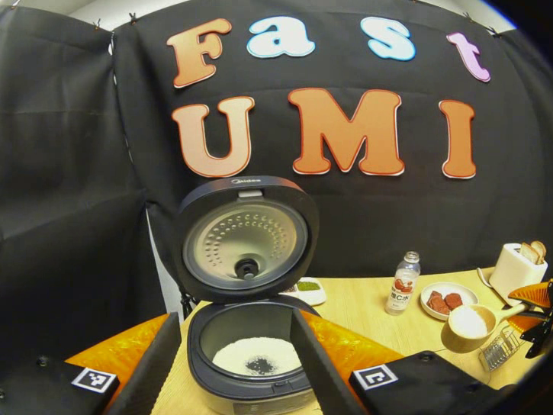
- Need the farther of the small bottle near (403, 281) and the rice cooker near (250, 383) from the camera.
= small bottle
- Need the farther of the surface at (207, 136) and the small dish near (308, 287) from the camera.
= surface at (207, 136)
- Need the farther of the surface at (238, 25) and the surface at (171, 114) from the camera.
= surface at (171, 114)
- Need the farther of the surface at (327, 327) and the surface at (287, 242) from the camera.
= surface at (287, 242)
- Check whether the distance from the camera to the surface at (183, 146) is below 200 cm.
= Yes.
